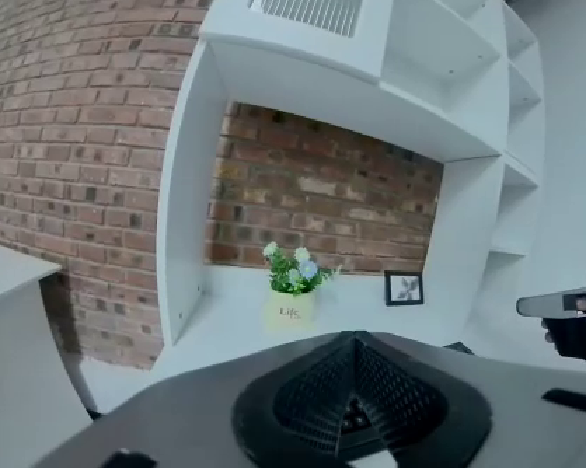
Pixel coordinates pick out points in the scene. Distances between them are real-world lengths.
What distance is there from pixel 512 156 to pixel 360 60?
48.2 cm

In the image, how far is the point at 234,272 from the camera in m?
0.549

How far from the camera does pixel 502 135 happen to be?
33.4 cm

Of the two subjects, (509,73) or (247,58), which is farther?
(509,73)

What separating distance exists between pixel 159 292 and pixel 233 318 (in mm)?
189

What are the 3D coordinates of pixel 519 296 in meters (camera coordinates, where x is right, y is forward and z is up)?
(0.722, 0.431, -0.225)

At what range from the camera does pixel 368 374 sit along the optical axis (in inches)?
3.33

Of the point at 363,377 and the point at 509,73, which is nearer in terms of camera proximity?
the point at 363,377

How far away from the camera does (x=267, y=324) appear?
45.6 cm

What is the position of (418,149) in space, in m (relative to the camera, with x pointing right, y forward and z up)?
(0.353, 0.512, 0.251)

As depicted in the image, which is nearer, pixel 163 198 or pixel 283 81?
pixel 163 198

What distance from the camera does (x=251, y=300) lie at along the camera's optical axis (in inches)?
21.58

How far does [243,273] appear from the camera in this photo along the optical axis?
1.808 ft

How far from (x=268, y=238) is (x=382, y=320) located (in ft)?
1.258

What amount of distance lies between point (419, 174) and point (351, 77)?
0.497 m

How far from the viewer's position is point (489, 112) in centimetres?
36.1

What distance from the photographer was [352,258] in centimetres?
66.2

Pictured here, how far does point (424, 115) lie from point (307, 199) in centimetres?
37.6

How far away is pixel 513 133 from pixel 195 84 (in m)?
0.969

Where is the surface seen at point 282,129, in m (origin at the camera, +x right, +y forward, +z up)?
(-0.038, 0.559, 0.287)

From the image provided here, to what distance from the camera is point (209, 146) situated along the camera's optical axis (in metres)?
0.426

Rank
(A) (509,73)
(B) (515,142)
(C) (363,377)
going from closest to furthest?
(C) (363,377), (A) (509,73), (B) (515,142)

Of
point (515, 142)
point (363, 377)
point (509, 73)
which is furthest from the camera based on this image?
point (515, 142)
